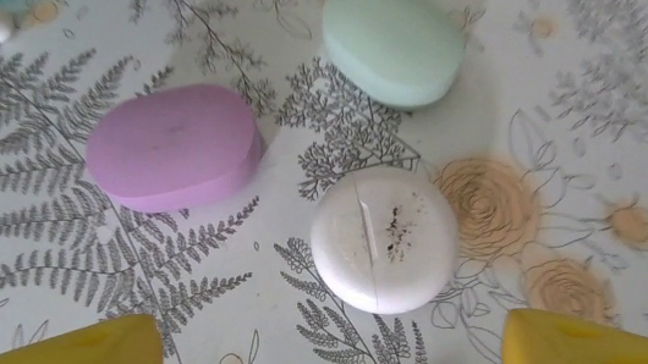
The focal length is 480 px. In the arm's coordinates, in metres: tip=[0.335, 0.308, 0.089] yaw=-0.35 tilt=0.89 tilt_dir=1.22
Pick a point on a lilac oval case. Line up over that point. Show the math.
Lilac oval case: pixel (174, 148)
Going straight down, the gripper lands at: (332, 355)
Error right in the image ≈ -0.052 m
Error up in the image ≈ 0.064 m
Image right, in the arm's axes = (cos(yaw), sin(yaw)) = (cos(-0.35), sin(-0.35)) = (0.939, -0.343)
Image up, in the arm's axes = (-sin(yaw), cos(yaw)) = (0.343, 0.939)
Move = error right · image right + error up · image up = -0.052 · (0.939, -0.343) + 0.064 · (0.343, 0.939) = (-0.027, 0.078) m
New position = tip + move = (0.335, 0.308) + (-0.027, 0.078) = (0.308, 0.386) m
Distance to move = √((-0.027)² + 0.078²) = 0.083 m
Lined up before the move (within 0.02 m)? 0.083 ≥ 0.02, so no
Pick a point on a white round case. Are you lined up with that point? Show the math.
White round case: pixel (385, 240)
Going straight down, the gripper lands at: (332, 355)
Error right in the image ≈ 0.017 m
Error up in the image ≈ 0.033 m
Image right, in the arm's axes = (cos(yaw), sin(yaw)) = (cos(-0.35), sin(-0.35)) = (0.939, -0.343)
Image up, in the arm's axes = (-sin(yaw), cos(yaw)) = (0.343, 0.939)
Move = error right · image right + error up · image up = 0.017 · (0.939, -0.343) + 0.033 · (0.343, 0.939) = (0.027, 0.025) m
New position = tip + move = (0.335, 0.308) + (0.027, 0.025) = (0.362, 0.333) m
Distance to move = √(0.027² + 0.025²) = 0.037 m
Lined up (within 0.02 m)? 0.037 ≥ 0.02, so no
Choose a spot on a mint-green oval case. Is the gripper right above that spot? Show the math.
Mint-green oval case: pixel (393, 42)
Going straight down, the gripper lands at: (332, 355)
Error right in the image ≈ 0.025 m
Error up in the image ≈ 0.105 m
Image right, in the arm's axes = (cos(yaw), sin(yaw)) = (cos(-0.35), sin(-0.35)) = (0.939, -0.343)
Image up, in the arm's axes = (-sin(yaw), cos(yaw)) = (0.343, 0.939)
Move = error right · image right + error up · image up = 0.025 · (0.939, -0.343) + 0.105 · (0.343, 0.939) = (0.059, 0.090) m
New position = tip + move = (0.335, 0.308) + (0.059, 0.090) = (0.394, 0.398) m
Distance to move = √(0.059² + 0.090²) = 0.108 m
Lined up (within 0.02 m)? 0.108 ≥ 0.02, so no
